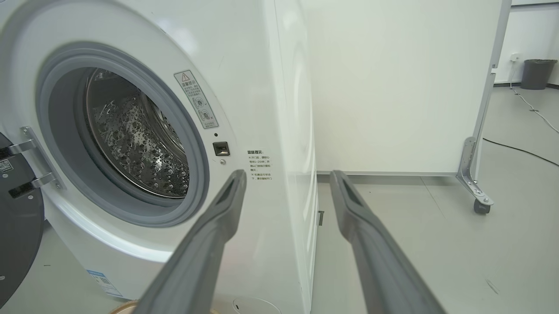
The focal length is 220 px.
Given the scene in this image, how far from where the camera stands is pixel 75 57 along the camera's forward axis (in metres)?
0.303

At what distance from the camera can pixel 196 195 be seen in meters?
0.376

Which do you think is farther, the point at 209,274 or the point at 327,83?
the point at 327,83

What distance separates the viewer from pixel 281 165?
297 millimetres

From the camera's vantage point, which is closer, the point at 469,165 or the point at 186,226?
the point at 186,226

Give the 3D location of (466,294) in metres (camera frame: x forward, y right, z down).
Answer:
(0.527, 0.503, 0.323)

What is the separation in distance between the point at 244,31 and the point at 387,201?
896 millimetres

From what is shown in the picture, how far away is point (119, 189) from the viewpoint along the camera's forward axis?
1.615ft

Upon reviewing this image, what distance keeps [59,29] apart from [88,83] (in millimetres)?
121

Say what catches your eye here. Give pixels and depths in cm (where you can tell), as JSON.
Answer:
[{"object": "grey bin", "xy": [539, 73]}, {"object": "machine", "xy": [288, 173], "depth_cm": 30.5}]

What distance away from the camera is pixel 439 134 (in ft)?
2.765

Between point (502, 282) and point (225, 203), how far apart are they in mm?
830

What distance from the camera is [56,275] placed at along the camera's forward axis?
0.755 m

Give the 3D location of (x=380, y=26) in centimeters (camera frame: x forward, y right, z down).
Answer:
(72.7, 37.0, -50.7)

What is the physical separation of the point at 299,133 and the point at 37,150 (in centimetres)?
52.3

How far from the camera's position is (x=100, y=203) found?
45.1 centimetres

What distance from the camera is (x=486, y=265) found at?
58.4 centimetres

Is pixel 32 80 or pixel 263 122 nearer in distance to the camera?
pixel 263 122
